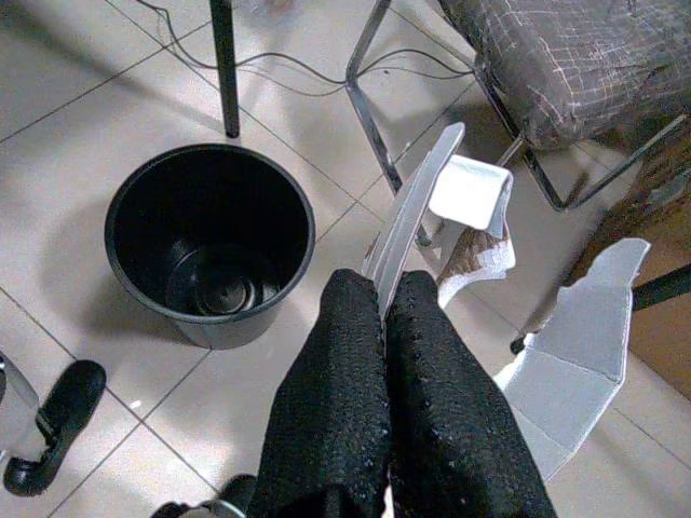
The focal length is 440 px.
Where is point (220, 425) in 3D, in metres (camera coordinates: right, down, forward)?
(-0.188, 0.261, 0.658)

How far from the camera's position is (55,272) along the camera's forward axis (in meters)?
0.699

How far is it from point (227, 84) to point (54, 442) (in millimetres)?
609

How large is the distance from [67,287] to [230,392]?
0.309 meters

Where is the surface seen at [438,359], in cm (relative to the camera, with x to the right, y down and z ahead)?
(1.4, 1.6, 6.6)

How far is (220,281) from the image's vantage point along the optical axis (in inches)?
29.17

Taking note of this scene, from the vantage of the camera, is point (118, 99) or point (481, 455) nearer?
point (481, 455)

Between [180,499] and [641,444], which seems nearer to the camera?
[180,499]

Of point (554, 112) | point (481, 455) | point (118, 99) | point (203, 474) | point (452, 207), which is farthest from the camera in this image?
point (118, 99)

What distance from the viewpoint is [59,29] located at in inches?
35.44

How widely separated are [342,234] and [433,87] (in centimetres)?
45.0

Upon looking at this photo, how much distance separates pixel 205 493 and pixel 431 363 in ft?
2.221

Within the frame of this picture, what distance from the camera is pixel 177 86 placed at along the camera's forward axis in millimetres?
891

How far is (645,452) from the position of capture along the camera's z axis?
0.773 m

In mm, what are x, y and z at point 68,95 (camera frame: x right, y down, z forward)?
(-534, -303, 845)

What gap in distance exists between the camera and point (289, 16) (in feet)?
3.359

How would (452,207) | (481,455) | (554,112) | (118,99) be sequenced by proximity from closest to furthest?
(481,455) < (452,207) < (554,112) < (118,99)

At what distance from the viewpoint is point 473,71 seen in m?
1.064

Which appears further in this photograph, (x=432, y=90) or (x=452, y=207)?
(x=432, y=90)

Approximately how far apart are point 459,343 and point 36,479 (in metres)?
0.705

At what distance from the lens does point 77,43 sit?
894 mm

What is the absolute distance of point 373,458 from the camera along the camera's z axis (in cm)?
5.4

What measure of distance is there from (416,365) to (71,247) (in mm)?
801
